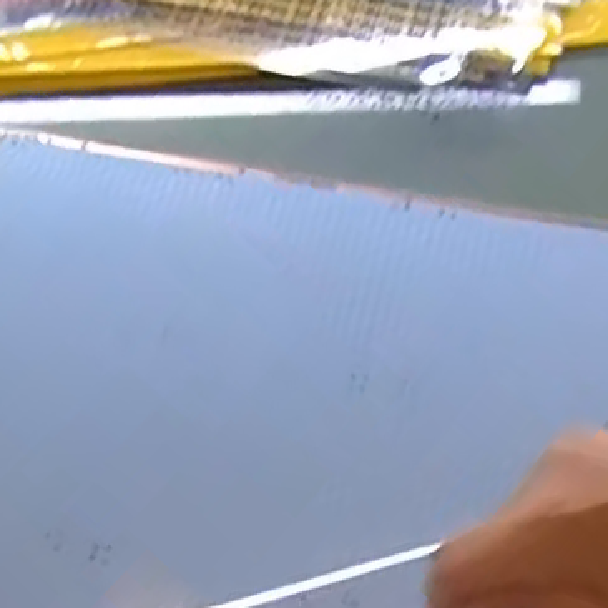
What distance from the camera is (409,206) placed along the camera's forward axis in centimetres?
62.1

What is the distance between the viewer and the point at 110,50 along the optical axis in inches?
26.52

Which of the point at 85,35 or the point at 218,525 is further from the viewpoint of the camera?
the point at 85,35

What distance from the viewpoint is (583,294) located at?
584 millimetres

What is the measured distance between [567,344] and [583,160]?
122 millimetres

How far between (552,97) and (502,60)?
36mm

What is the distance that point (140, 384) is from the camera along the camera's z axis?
0.599 m

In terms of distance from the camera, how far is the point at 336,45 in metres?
0.649

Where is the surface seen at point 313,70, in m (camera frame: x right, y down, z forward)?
(0.006, -0.138, 0.648)

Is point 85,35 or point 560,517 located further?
point 85,35

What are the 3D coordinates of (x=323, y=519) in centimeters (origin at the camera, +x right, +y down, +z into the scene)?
(1.0, 10.6, 55.6)

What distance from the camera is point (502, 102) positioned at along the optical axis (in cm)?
63.5

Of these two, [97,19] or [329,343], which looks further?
[97,19]

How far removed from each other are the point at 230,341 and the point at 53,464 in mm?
111

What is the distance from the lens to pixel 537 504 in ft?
1.162

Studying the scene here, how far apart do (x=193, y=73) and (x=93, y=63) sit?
6.3 cm

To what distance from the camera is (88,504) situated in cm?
57.7

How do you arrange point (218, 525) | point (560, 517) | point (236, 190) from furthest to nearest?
point (236, 190) → point (218, 525) → point (560, 517)

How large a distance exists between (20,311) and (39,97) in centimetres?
14.1

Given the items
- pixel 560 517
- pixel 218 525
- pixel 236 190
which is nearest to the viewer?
pixel 560 517

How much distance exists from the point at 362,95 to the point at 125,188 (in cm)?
14.8

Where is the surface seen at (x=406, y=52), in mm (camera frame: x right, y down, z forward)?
(61, -149, 644)

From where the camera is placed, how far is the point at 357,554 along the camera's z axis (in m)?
0.547
